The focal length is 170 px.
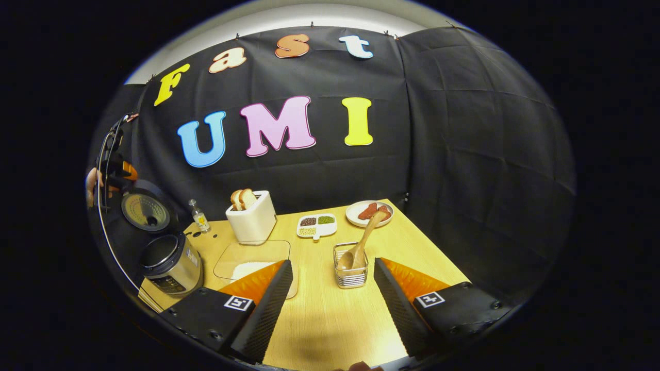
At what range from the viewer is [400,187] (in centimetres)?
102.4

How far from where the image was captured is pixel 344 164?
88.7cm

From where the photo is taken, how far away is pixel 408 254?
430 mm

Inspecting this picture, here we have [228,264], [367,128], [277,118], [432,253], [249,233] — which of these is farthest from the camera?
[367,128]

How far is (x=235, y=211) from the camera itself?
51.1 centimetres

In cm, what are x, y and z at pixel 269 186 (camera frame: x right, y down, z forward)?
(-32.5, -1.8, 83.8)

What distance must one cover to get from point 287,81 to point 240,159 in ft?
1.754

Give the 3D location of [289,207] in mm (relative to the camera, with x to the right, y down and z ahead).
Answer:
(-233, 115, 902)

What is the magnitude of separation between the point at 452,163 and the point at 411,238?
1.795ft

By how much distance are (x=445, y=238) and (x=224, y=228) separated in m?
1.235

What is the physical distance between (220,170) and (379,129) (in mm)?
921

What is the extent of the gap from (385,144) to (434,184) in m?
0.397

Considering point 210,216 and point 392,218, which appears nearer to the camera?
point 392,218

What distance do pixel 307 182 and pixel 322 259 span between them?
1.678ft

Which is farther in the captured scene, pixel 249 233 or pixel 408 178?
pixel 408 178

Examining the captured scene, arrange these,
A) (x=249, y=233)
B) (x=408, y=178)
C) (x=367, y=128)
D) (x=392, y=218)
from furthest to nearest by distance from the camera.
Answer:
(x=408, y=178) → (x=367, y=128) → (x=392, y=218) → (x=249, y=233)

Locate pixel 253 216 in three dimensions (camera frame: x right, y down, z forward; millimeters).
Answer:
(-270, 107, 527)

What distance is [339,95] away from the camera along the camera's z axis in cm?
75.2

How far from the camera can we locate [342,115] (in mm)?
794

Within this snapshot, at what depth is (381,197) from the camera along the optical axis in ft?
3.324

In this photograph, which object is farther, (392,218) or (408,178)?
(408,178)

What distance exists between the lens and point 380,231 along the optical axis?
577mm

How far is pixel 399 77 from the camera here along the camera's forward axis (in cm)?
76.5
